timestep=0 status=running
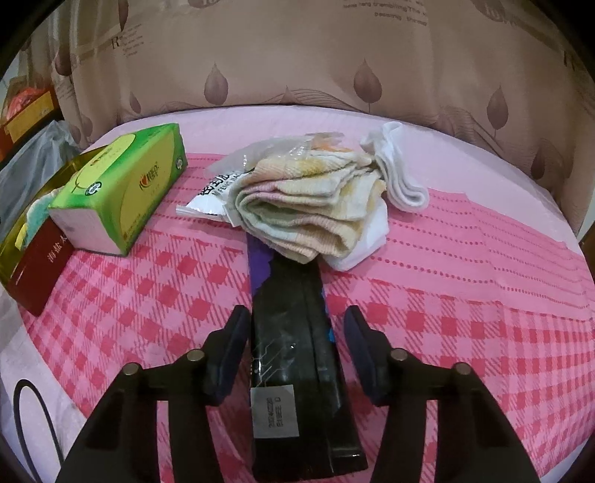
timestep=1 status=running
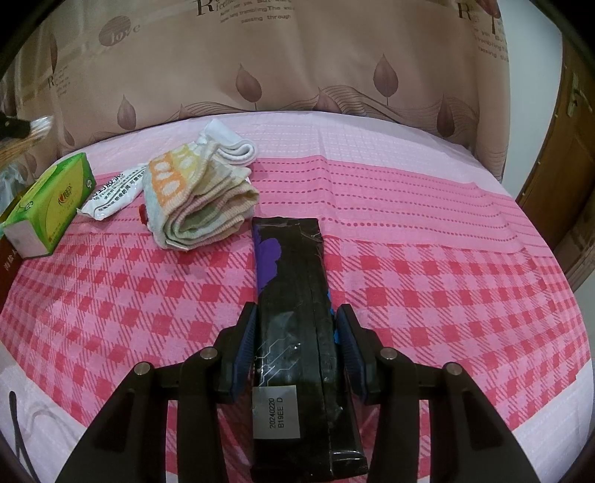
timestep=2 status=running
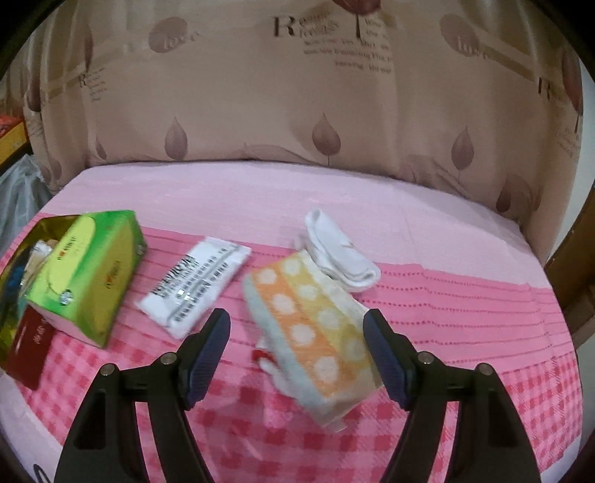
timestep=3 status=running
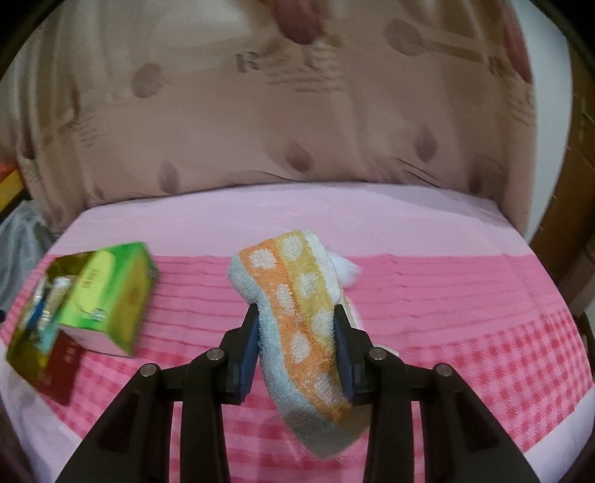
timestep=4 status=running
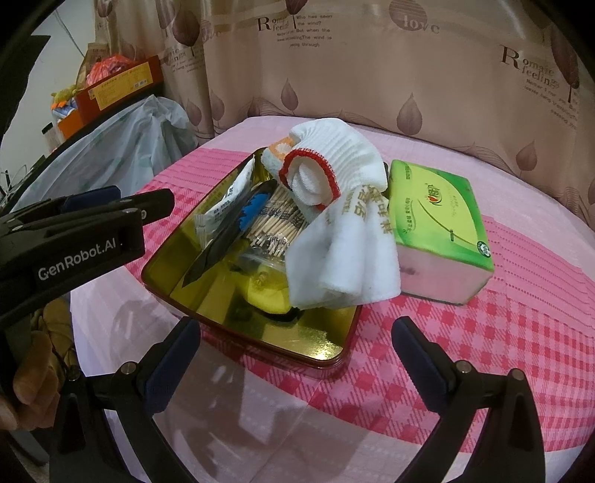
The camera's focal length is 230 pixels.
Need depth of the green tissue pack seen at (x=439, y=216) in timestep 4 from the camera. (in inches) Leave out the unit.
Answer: 6.2
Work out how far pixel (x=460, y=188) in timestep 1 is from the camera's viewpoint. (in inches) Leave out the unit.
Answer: 9.4
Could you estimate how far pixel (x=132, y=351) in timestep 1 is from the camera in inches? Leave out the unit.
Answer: 4.1
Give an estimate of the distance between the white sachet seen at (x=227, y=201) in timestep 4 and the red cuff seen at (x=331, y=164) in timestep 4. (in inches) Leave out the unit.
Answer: 4.5
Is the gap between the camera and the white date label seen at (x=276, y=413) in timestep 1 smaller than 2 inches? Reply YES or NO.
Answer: NO
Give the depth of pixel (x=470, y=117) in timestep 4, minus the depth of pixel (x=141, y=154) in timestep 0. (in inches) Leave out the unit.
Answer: 5.6
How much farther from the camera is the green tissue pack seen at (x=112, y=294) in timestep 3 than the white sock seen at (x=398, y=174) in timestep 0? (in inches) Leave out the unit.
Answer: 1.6
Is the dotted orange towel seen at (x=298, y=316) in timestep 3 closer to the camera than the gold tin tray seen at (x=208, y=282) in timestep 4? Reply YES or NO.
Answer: YES
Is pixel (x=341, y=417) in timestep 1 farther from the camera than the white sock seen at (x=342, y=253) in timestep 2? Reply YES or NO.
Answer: NO
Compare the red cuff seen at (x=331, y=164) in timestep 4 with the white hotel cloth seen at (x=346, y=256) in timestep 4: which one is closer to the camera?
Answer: white hotel cloth
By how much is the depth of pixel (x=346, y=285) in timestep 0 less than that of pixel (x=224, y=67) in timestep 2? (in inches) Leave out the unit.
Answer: 5.4
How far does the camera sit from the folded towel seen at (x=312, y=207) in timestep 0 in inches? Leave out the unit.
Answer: 4.2
